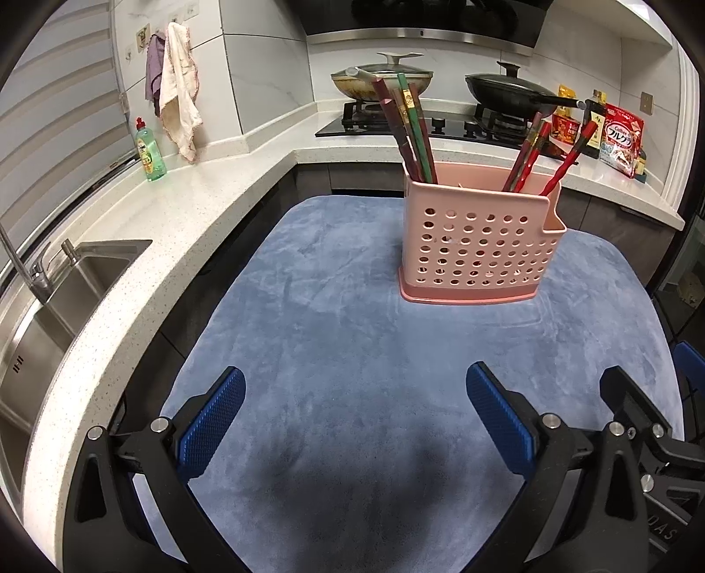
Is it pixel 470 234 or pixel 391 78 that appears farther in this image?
pixel 391 78

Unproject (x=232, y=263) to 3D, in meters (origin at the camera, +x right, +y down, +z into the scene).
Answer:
(-0.210, -0.040, 0.437)

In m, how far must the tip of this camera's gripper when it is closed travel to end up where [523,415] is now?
0.08

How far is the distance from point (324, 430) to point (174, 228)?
390 mm

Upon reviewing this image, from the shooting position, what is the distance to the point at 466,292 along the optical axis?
0.958 ft

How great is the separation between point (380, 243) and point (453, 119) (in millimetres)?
711

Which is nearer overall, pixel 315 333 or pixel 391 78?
pixel 315 333

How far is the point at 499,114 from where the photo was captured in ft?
2.08

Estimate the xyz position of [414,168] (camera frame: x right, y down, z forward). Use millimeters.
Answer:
(50, -97, 204)

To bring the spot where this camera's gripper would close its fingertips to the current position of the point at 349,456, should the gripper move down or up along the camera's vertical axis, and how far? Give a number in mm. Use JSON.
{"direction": "down", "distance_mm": 108}

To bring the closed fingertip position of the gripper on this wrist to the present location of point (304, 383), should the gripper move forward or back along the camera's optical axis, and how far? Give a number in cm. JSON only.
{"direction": "forward", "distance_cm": 11.6}

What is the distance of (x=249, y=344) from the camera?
0.28m

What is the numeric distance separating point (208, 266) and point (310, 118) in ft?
2.72

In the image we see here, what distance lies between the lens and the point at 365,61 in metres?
0.82

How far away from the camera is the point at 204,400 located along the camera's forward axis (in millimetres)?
80

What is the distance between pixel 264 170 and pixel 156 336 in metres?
0.39

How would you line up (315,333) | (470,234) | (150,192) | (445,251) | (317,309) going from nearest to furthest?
(470,234) < (445,251) < (315,333) < (317,309) < (150,192)

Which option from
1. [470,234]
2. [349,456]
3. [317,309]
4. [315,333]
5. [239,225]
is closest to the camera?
[349,456]

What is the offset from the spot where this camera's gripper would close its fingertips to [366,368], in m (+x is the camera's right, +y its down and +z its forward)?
(0.013, 0.045, 0.125)

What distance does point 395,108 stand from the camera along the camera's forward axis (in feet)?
0.51

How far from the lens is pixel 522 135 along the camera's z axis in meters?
0.63

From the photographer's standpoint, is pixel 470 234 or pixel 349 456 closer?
pixel 349 456

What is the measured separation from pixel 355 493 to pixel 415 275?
0.22 m

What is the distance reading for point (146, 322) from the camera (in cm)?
25.9

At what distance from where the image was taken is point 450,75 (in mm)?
795

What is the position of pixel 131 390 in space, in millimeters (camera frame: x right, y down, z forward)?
(-271, 127, 228)

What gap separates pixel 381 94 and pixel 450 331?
0.774 feet
